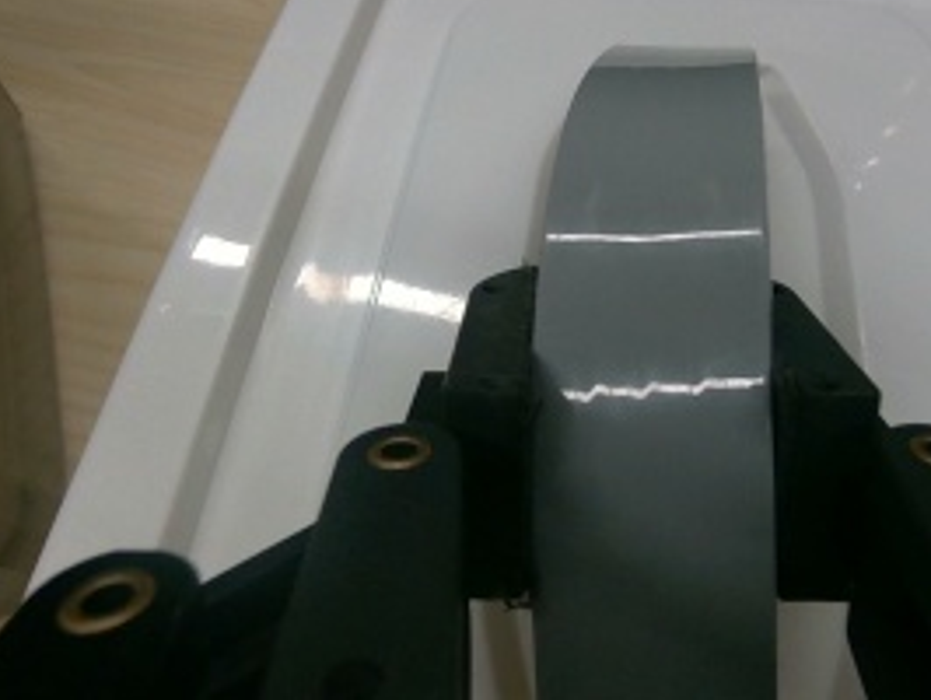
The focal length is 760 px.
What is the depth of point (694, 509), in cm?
7.6
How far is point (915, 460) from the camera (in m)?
0.069
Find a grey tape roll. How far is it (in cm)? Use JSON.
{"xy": [656, 547], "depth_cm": 7.6}
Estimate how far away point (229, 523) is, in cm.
11.8
